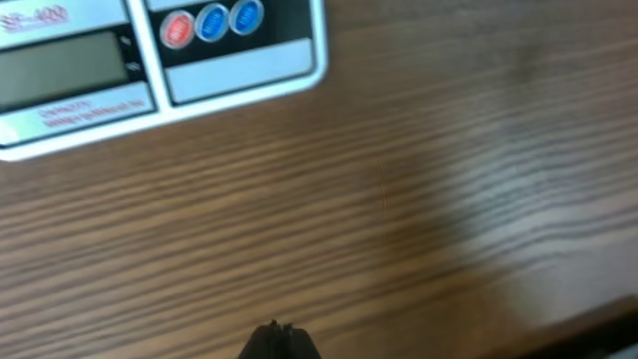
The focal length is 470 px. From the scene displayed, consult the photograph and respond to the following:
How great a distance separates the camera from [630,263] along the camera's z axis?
1.219 ft

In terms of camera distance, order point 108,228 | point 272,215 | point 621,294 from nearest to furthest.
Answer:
point 108,228
point 272,215
point 621,294

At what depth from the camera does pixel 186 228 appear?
23.7 centimetres

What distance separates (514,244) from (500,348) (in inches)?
3.57

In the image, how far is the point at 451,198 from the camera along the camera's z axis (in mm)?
289

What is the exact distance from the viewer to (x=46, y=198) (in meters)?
0.207

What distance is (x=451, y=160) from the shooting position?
0.914 ft

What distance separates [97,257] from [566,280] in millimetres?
321

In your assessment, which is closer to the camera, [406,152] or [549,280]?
[406,152]

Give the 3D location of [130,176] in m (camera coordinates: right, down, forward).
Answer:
(-0.090, -0.001, 0.217)

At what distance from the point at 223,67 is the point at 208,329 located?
0.150 metres

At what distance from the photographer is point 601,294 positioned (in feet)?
1.227

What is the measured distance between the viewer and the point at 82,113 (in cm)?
18.6

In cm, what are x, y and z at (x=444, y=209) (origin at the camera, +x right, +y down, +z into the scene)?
(7.5, 1.9, 29.0)

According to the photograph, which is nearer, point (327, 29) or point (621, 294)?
point (327, 29)

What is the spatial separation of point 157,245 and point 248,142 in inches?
2.79

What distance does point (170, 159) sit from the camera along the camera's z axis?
8.70 inches

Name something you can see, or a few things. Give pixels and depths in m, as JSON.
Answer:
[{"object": "scale", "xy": [136, 54], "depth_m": 0.183}]
